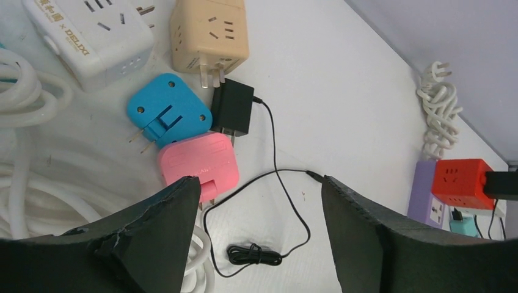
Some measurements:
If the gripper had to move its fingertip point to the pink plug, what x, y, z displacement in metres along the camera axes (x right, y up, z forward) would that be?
(-0.052, 0.010, 0.079)

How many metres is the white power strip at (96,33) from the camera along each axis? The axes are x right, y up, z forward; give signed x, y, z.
(-0.115, 0.079, 0.181)

